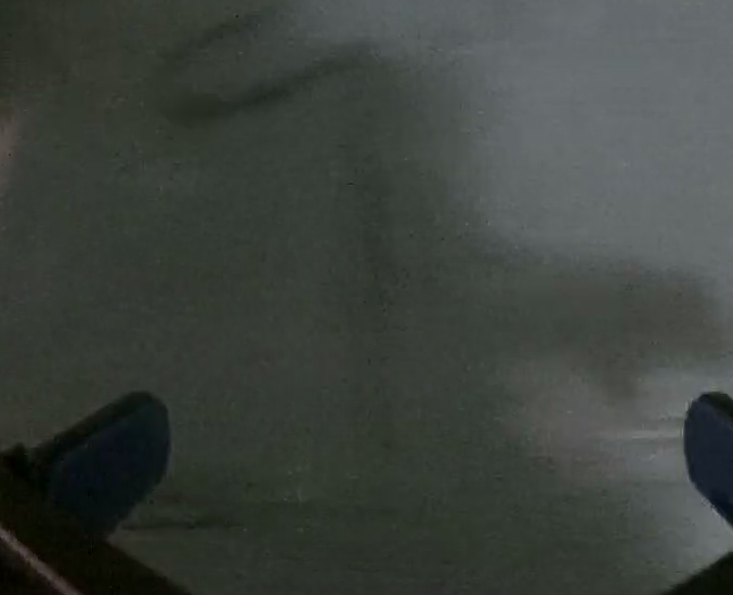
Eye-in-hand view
For pixel (1, 275) versus pixel (398, 65), the deeper object is pixel (398, 65).
Of the pair pixel (237, 62) and pixel (714, 292), the one farther out is pixel (237, 62).
The grey hoodie located at (525, 57) appears at a camera distance of twenty-eight centimetres.
When pixel (334, 124) and pixel (203, 330) are compared by camera distance, the farther is pixel (334, 124).
Looking through the camera, pixel (115, 141) is about twenty-eight centimetres away.
